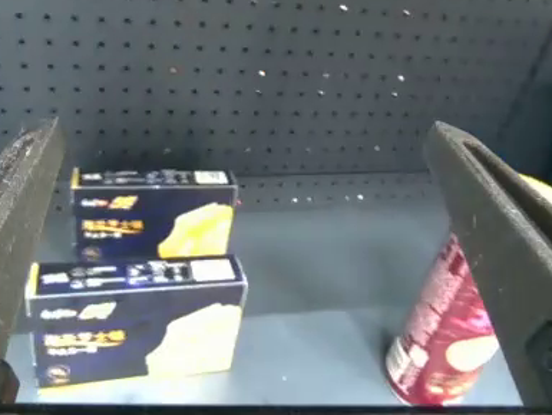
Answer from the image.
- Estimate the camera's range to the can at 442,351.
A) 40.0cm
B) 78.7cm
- A
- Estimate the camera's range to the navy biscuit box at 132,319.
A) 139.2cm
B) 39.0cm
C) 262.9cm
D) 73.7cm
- B
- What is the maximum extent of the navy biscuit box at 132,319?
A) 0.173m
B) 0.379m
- A
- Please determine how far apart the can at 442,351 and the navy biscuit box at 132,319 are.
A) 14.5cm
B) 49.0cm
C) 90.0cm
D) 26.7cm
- D
